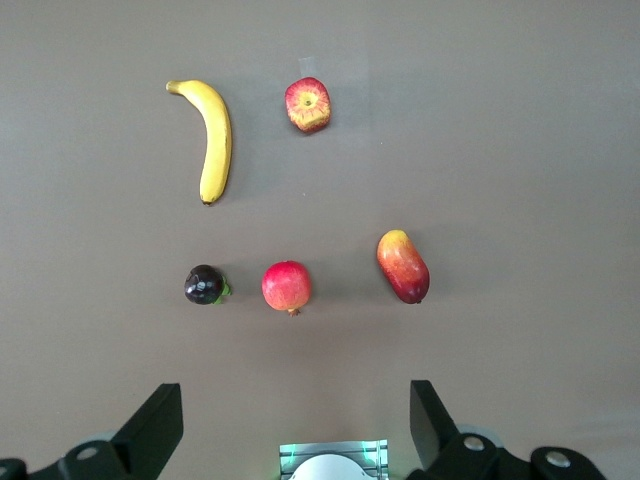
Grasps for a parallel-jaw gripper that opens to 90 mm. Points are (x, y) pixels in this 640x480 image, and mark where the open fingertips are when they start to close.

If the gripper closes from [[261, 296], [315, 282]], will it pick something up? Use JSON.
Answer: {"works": true}

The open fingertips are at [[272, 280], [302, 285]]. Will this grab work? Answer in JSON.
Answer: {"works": false, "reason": "too_narrow"}

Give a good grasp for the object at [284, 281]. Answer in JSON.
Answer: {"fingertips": [[258, 278], [313, 296]]}

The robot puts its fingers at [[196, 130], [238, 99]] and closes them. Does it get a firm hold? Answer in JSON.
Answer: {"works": true}

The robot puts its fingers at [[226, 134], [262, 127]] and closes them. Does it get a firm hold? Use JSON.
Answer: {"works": false, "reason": "finger_hits_object"}

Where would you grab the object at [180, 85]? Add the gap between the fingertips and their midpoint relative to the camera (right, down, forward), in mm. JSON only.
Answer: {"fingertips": [[203, 143], [239, 135]], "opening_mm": 58, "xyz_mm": [-157, -162, 597]}

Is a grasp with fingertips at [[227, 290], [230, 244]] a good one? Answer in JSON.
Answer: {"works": false, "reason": "slips"}

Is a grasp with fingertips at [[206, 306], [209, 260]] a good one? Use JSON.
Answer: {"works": true}

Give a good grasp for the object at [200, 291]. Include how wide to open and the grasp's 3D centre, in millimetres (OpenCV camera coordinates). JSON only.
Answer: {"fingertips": [[188, 264], [225, 301]], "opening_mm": 83, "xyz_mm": [-185, 61, 616]}

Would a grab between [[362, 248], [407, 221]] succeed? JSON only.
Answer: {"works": false, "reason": "slips"}

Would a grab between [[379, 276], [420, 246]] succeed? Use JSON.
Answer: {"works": true}

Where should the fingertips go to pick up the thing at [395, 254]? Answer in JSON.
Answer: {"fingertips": [[380, 280], [426, 254]]}

